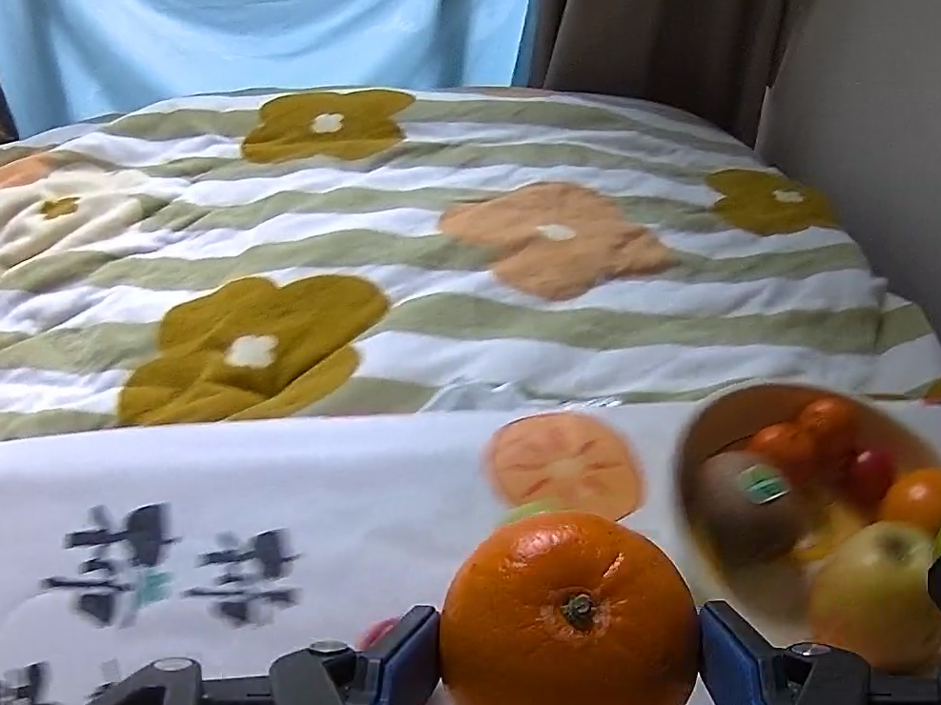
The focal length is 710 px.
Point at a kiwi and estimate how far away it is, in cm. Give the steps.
Pixel: (750, 513)
Endpoints: (720, 453), (772, 557)
Size in the image = √((772 - 720)² + (557 - 453)²) = 116 px
Real size ≈ 5.8 cm
Depth = focal length × real size / size in the image = 710 × 5.8 / 116 = 35.5 cm
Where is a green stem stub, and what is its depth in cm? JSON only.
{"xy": [581, 608], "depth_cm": 12.9}
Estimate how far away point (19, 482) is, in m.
0.302
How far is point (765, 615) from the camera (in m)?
0.325
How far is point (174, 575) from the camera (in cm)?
29.1
